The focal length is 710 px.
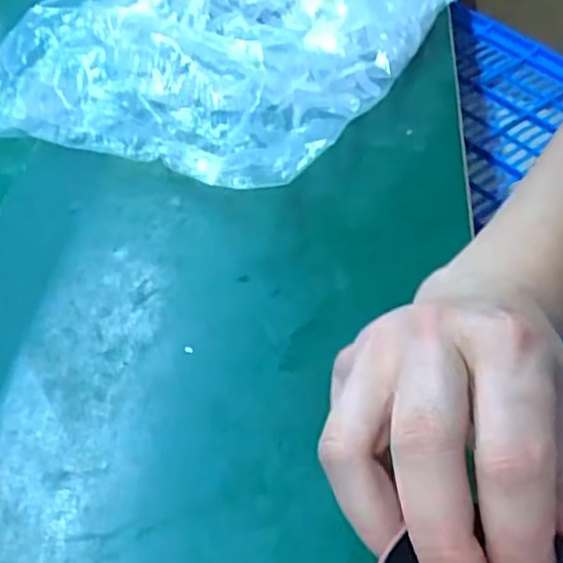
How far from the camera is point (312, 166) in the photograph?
0.470 metres

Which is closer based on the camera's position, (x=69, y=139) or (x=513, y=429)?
(x=513, y=429)

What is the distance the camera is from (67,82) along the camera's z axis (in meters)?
0.490

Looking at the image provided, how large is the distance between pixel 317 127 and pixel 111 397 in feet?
0.820

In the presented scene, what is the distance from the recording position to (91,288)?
0.406 meters

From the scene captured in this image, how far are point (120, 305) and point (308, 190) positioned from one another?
147mm

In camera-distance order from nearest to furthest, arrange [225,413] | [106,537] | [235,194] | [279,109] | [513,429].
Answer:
[513,429], [106,537], [225,413], [235,194], [279,109]

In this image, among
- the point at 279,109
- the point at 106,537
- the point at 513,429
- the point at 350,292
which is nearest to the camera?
the point at 513,429

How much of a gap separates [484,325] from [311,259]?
211mm

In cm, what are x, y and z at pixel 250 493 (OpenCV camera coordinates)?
(-1.4, 9.8, 32.8)

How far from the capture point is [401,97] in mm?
546

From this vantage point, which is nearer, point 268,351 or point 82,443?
point 82,443

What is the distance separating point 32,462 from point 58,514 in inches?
1.18

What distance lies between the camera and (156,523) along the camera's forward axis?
1.038 feet

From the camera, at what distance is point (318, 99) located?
52.6cm

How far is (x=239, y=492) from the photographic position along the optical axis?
12.91 inches

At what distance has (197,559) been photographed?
1.009 ft

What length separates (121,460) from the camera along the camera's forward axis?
336 millimetres

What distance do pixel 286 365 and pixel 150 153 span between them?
0.608ft

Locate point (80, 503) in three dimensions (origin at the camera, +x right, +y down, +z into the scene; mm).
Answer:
(-91, 101, 322)

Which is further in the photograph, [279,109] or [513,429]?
[279,109]

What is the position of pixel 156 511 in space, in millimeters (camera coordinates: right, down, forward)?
(-57, 104, 320)

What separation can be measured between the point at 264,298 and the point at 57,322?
0.380ft
